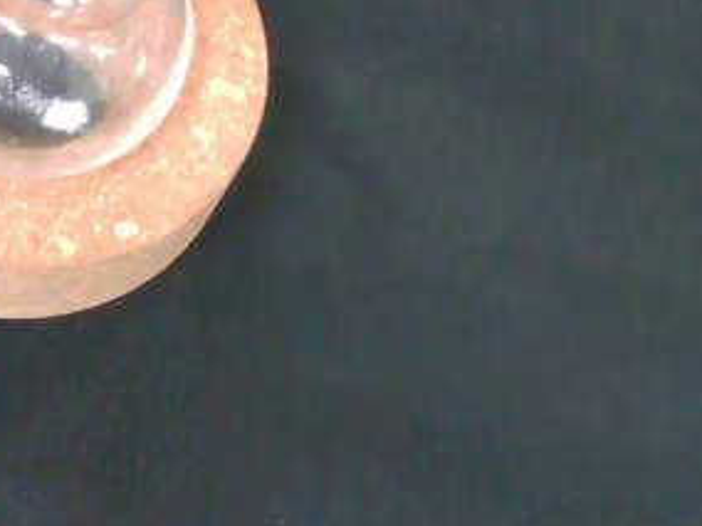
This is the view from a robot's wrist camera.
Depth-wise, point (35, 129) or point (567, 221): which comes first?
point (35, 129)
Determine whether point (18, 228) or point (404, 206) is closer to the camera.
point (18, 228)
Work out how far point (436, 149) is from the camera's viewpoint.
29.5 cm
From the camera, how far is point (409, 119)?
29.5 cm
